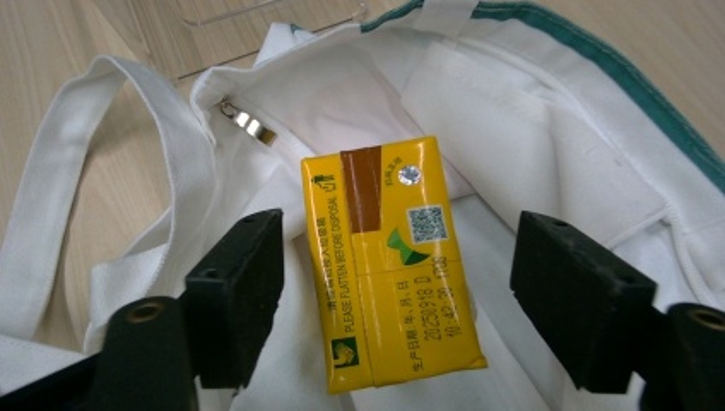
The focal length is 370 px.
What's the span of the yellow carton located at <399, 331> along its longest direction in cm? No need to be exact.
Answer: 6 centimetres
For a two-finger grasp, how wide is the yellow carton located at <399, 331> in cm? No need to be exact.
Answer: 4 centimetres
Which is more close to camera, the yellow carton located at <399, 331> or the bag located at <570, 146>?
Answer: the yellow carton
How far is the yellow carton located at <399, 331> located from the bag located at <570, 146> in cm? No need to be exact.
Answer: 14 centimetres
